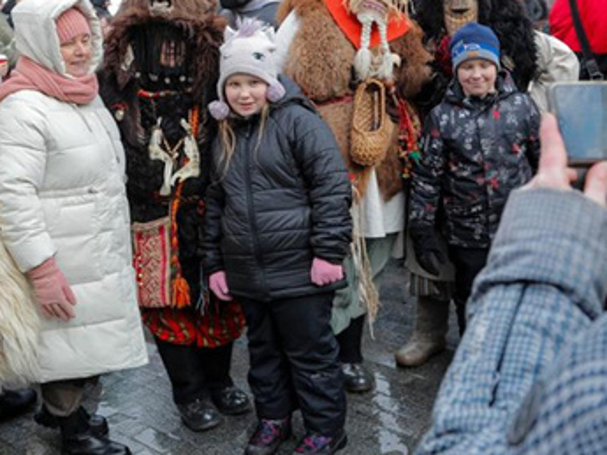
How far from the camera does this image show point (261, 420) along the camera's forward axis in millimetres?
3603

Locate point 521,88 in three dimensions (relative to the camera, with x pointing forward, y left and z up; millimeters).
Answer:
(4295, -1194, 760)

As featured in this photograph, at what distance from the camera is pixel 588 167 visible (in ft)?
3.57

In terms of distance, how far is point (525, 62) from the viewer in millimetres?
4201

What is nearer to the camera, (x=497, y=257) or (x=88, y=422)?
(x=497, y=257)

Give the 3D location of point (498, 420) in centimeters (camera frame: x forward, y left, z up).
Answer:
(91, -22, -22)

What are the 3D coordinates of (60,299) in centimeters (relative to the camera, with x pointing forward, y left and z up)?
(317, 96, -29)

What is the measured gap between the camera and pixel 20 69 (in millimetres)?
3268

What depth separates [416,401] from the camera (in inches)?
158

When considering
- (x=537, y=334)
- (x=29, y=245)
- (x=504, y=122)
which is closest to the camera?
(x=537, y=334)

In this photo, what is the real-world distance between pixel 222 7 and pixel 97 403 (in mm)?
3238

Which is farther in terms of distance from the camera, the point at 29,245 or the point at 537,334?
the point at 29,245

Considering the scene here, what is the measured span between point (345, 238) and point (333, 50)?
103 cm

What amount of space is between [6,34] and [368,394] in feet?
14.8

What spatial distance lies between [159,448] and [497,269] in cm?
299

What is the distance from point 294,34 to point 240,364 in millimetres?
1910

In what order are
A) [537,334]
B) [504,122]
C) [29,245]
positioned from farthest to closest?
[504,122], [29,245], [537,334]

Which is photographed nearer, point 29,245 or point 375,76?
point 29,245

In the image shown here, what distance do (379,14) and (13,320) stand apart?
223 centimetres

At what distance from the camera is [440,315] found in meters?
4.51

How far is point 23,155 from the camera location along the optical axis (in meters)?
3.09

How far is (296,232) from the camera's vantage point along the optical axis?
3.37 meters

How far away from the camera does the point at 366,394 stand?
411cm
